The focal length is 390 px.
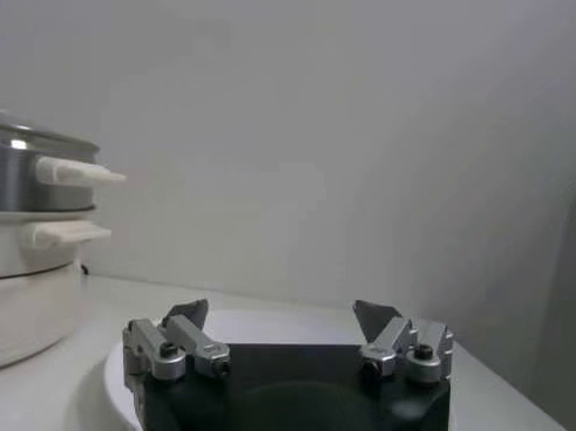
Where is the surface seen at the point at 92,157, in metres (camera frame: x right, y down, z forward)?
(-0.217, -0.064, 0.410)

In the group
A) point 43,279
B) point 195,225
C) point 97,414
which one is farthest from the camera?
point 195,225

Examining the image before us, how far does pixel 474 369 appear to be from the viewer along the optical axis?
543 mm

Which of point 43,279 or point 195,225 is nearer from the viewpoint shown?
point 43,279

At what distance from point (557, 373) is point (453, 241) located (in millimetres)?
342

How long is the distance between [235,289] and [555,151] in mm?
645

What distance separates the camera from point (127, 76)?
676 millimetres

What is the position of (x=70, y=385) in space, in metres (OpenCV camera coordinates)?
(-0.198, 0.155, 0.335)

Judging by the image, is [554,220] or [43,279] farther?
[554,220]

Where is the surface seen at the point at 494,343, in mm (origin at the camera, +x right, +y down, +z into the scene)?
(398, 248, 763)

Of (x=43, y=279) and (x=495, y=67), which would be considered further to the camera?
(x=495, y=67)

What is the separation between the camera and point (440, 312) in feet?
2.458

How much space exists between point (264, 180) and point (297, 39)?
0.258 meters

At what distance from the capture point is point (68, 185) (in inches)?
13.50

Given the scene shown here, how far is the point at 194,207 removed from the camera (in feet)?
2.303

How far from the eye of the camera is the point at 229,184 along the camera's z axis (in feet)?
2.301

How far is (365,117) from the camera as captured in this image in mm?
704

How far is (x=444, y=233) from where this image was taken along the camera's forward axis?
0.735m

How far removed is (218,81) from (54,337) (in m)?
0.489

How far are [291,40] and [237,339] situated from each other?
0.515m

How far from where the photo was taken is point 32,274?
1.151 feet

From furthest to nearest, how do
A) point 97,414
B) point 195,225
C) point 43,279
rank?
point 195,225 > point 43,279 > point 97,414

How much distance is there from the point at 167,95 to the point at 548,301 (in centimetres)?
81.7
